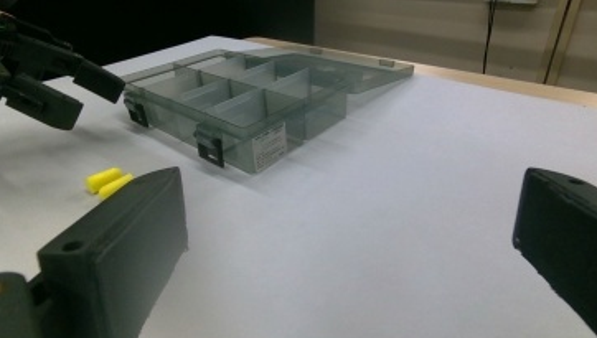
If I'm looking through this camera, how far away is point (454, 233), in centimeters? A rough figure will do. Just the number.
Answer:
21
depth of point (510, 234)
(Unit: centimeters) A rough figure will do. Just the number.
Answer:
20
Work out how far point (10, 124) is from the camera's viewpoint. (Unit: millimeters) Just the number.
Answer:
388
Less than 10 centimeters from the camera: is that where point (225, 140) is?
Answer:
no
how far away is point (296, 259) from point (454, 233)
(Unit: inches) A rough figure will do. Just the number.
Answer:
4
